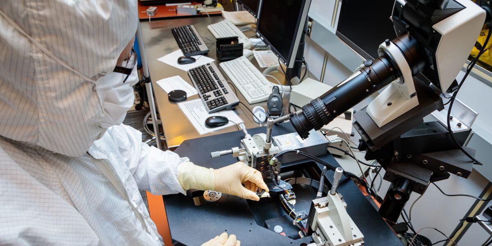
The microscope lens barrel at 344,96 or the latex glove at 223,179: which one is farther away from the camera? latex glove
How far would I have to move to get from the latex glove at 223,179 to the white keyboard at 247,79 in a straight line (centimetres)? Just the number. 59.4
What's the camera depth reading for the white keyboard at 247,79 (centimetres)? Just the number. 134.7
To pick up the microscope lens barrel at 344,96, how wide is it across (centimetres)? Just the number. 5.6
